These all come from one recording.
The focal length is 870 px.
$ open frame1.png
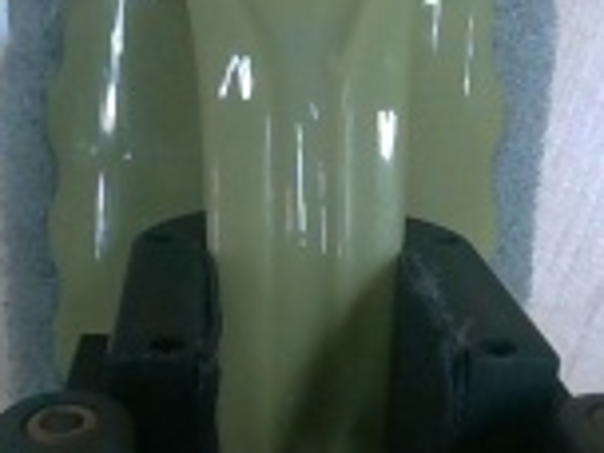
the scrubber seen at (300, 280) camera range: 9.3cm
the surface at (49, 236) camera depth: 12.2cm
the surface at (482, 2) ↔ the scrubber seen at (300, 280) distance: 4.9cm
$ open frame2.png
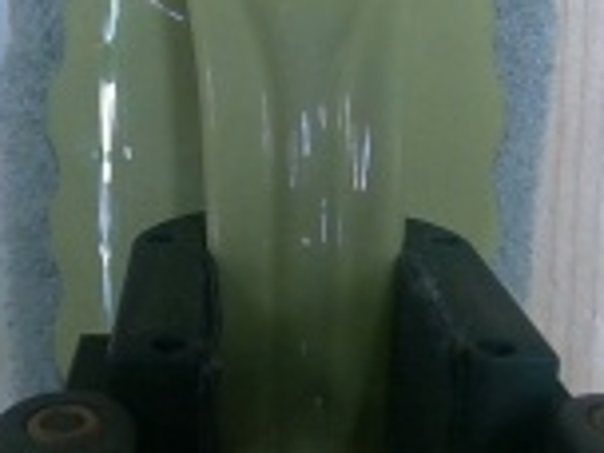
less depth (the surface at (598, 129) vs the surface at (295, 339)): the surface at (295, 339)
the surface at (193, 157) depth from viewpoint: 10.8cm
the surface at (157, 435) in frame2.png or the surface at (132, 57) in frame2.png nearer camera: the surface at (157, 435) in frame2.png
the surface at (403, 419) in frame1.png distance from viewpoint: 9.0cm
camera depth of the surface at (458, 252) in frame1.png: 9.8cm
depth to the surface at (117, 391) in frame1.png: 7.5cm
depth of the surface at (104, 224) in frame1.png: 11.4cm
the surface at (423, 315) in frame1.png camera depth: 8.7cm
